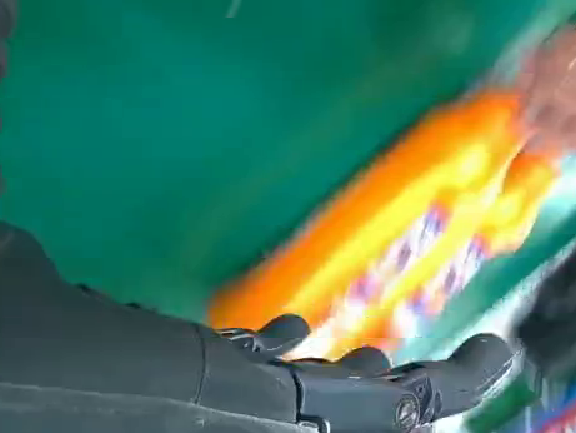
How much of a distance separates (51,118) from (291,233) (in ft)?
0.606

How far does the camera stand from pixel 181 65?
0.262 m

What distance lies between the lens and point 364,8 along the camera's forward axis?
0.938 ft

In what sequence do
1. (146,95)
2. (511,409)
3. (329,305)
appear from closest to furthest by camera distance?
(146,95) → (329,305) → (511,409)

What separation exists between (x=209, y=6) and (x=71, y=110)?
7.5cm

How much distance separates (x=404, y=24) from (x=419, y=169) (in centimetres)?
9.0

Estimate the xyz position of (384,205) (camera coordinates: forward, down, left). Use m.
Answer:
(0.345, -0.007, -0.063)

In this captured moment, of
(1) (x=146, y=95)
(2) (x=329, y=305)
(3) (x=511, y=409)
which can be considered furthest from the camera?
(3) (x=511, y=409)

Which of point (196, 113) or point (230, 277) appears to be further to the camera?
point (230, 277)

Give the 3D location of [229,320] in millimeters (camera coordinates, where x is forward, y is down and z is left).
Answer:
(379, 71, 38)

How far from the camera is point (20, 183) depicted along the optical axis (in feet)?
0.870

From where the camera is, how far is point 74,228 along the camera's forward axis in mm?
297

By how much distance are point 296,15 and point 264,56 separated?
0.085 feet

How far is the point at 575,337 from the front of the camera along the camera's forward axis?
859 millimetres

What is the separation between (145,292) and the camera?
360mm

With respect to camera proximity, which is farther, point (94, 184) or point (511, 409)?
point (511, 409)

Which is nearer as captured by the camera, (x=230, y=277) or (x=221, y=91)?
(x=221, y=91)

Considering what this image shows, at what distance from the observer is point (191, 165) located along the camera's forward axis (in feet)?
1.003

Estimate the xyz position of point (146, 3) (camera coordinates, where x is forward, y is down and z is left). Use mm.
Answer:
(234, -88, 57)

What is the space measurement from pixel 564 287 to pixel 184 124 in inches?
26.83

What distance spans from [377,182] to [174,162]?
0.128 m

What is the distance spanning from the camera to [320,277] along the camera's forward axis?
13.81 inches

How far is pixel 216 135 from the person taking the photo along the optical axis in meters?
0.301
